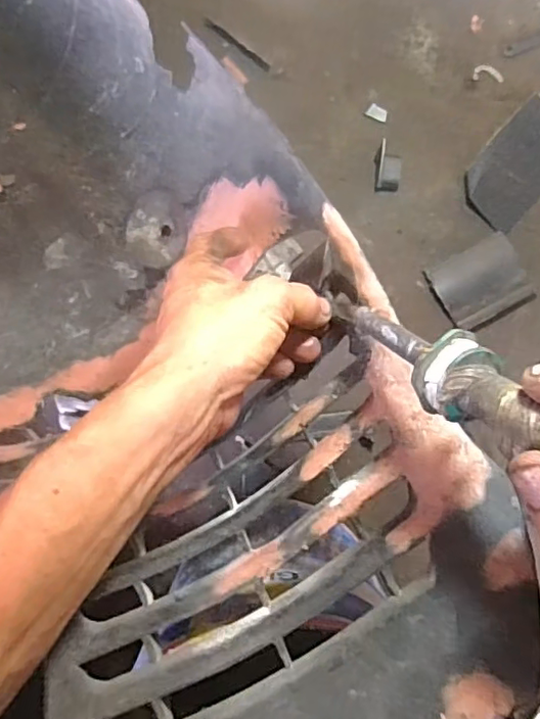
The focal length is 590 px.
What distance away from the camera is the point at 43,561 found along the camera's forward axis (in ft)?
0.77

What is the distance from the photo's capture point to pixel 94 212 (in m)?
0.49

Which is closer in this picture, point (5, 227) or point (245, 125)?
point (245, 125)

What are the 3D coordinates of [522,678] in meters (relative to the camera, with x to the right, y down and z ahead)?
(0.092, 0.116, 0.223)

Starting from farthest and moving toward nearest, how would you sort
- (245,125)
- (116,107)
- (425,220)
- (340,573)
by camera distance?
(425,220) > (116,107) > (245,125) > (340,573)

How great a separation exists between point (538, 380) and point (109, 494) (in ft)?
0.56

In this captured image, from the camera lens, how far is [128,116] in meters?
0.46

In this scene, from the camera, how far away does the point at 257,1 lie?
20.28 inches

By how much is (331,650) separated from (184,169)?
330mm

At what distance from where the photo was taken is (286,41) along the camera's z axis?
0.52 metres

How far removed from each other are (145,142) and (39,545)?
0.33 meters

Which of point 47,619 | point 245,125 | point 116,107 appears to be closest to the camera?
point 47,619

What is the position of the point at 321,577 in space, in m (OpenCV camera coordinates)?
(0.025, 0.103, 0.290)

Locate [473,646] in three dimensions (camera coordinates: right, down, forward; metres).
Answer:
(0.079, 0.111, 0.237)

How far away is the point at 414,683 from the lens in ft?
0.79

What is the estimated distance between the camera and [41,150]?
50.6 cm

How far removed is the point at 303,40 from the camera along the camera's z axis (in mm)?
520

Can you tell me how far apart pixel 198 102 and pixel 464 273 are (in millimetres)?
269

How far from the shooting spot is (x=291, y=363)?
0.34 meters

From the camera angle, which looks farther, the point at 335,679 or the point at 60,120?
the point at 60,120

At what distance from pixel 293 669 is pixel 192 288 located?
0.587ft

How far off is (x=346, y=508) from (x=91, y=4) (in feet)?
1.39

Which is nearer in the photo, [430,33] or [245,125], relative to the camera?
[245,125]
